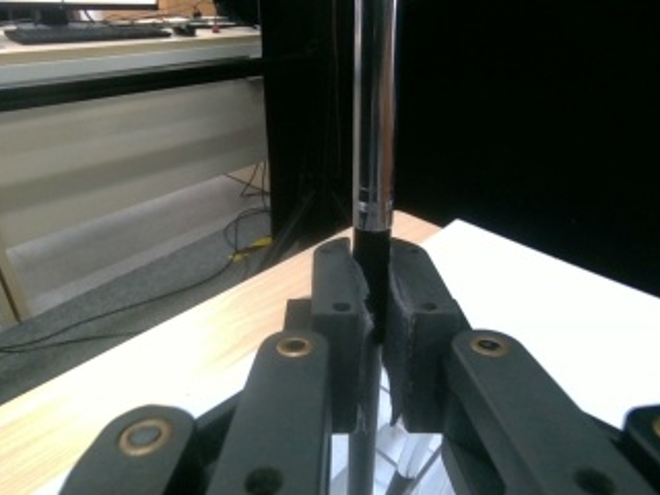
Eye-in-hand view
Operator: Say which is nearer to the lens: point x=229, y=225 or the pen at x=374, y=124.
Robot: the pen at x=374, y=124
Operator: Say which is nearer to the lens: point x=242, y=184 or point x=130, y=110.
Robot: point x=130, y=110
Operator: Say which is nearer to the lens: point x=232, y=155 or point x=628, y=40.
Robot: point x=628, y=40
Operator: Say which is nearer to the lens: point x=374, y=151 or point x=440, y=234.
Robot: point x=374, y=151
